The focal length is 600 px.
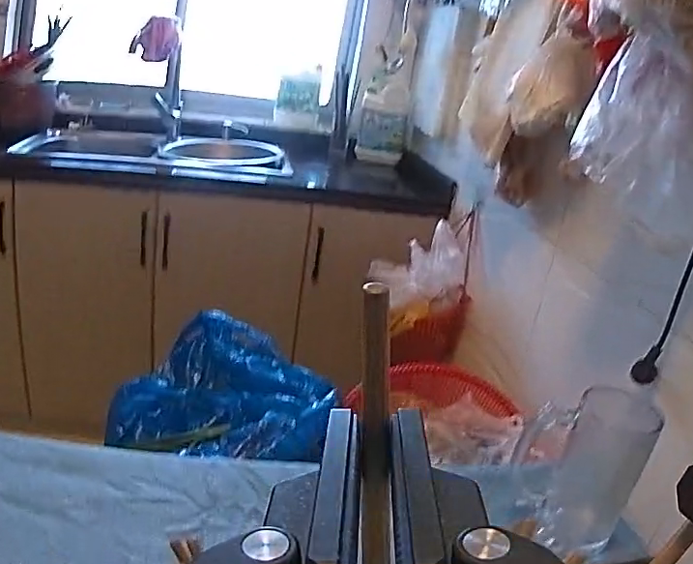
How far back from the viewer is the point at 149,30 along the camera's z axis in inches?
58.33

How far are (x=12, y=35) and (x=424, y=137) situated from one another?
137.8 centimetres

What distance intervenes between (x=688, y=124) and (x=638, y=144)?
6.9 cm

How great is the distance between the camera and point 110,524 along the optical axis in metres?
0.445

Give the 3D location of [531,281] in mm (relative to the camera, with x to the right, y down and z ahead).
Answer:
(333, -1, 1042)

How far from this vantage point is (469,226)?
4.379 feet

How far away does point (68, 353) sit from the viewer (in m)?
1.429

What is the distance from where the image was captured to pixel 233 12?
70.14 inches

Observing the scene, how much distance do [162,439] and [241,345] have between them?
0.205 meters

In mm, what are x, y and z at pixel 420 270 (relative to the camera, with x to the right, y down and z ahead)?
(155, -24, 1233)

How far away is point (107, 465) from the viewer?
0.514 meters

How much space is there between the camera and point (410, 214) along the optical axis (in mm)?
1451

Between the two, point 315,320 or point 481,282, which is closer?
point 481,282

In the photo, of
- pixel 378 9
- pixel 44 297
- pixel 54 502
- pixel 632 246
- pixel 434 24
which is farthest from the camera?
pixel 378 9

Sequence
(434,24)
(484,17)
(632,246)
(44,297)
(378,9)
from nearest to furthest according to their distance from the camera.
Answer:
(632,246) < (484,17) < (44,297) < (434,24) < (378,9)

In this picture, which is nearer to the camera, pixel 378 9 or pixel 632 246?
pixel 632 246

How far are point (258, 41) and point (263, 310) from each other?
3.060 ft

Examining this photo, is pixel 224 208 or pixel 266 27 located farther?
pixel 266 27

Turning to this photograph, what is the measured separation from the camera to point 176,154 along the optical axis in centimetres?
151.9

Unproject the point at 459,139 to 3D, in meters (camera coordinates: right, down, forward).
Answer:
(0.277, -0.351, 1.423)

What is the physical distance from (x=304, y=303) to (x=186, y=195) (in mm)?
397

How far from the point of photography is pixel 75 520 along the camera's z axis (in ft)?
1.443

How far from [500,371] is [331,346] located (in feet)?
1.744
